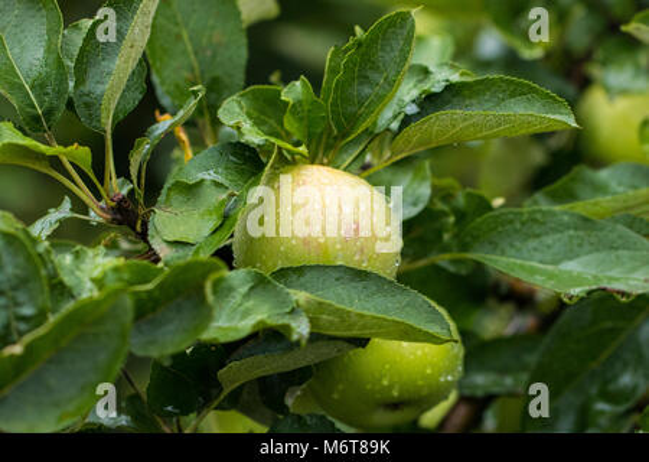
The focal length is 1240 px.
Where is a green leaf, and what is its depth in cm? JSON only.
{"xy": [482, 114], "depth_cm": 47.7}
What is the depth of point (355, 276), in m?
0.46
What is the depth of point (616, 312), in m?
0.67
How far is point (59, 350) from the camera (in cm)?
39.5
